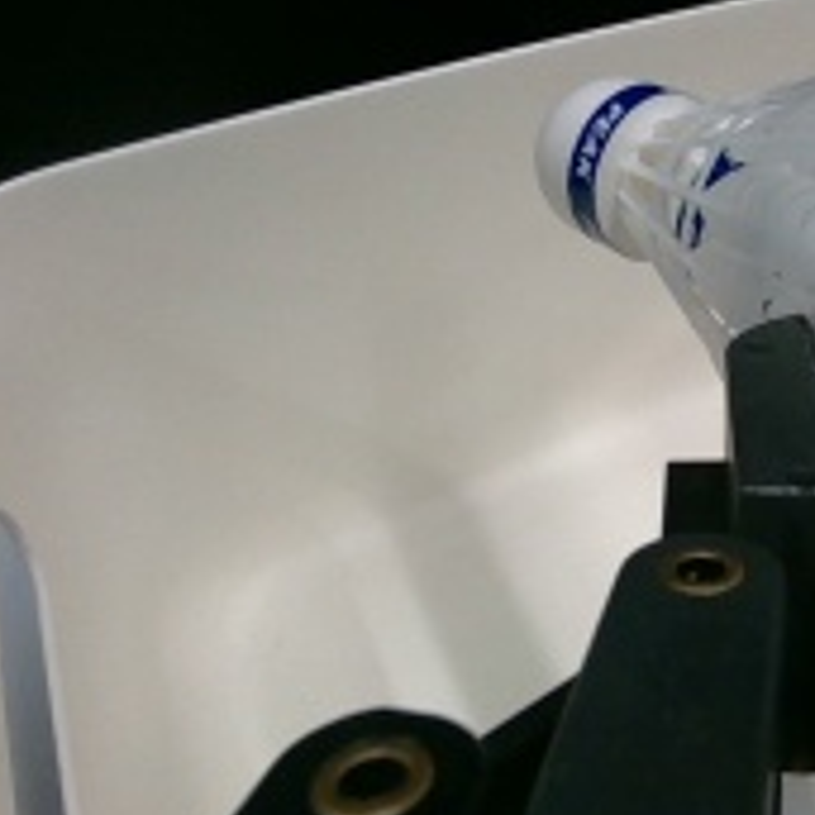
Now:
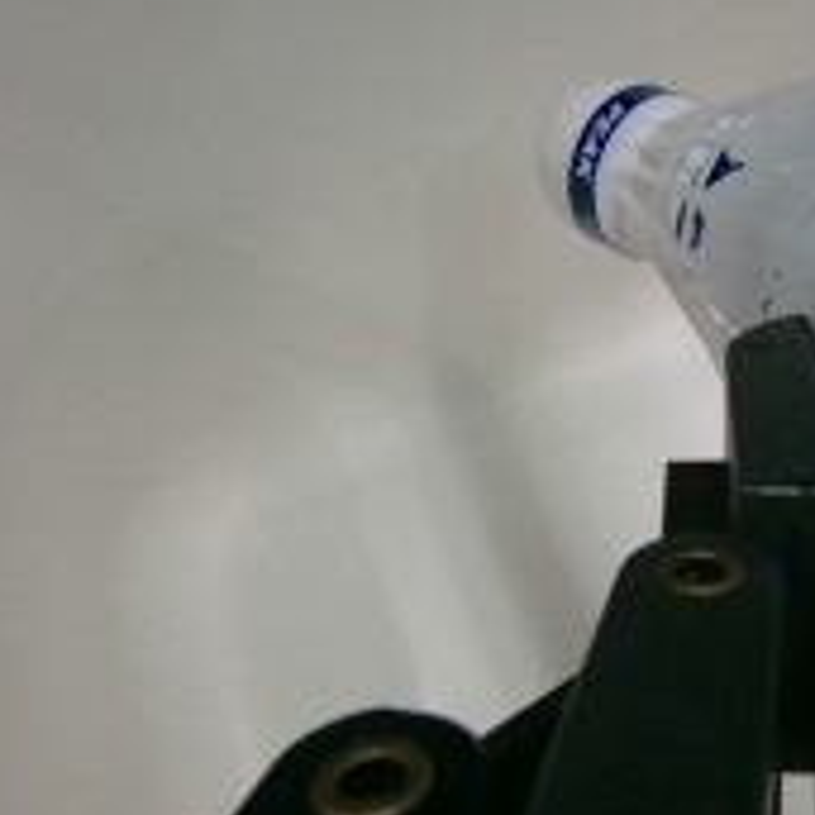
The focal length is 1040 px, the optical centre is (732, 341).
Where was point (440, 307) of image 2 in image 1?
[417, 422]
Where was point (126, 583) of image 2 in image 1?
[167, 659]
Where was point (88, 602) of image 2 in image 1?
[141, 668]
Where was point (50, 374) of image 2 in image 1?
[115, 483]
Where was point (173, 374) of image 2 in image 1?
[205, 484]
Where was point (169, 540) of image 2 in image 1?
[200, 625]
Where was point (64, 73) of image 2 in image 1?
[136, 255]
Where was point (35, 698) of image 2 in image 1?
[111, 727]
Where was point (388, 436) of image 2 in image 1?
[378, 532]
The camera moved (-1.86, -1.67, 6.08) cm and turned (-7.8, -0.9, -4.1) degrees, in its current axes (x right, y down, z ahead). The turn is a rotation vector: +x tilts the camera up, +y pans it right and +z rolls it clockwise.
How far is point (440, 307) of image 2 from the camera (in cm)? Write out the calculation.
In image 1: (417, 422)
Lens distortion: small
Without the rotation = (417, 422) rotated by (7.8, 0.9, 4.1) degrees = (435, 258)
Parallax in y = 258 - 307 = -49 px
Pixels from centre = 258 - 341 = -83 px
Depth = (focal length * move down - pixels from centre * move ahead) / parallax = (1040 * (-1.67) - (-83) * 6.08) / (-49) = (-1736.8 - (-504.64)) / (-49) = -1232.16 / (-49) = 25.1 cm
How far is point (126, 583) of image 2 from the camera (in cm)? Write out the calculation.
In image 1: (167, 659)
Lens distortion: small
Without the rotation = (167, 659) rotated by (7.8, 0.9, 4.1) degrees = (188, 469)
Parallax in y = 469 - 583 = -114 px
Pixels from centre = 469 - 341 = 128 px
Depth = (focal length * move down - pixels from centre * move ahead) / parallax = (1040 * (-1.67) - 128 * 6.08) / (-114) = (-1736.8 - 778.24) / (-114) = -2515.04 / (-114) = 22.1 cm
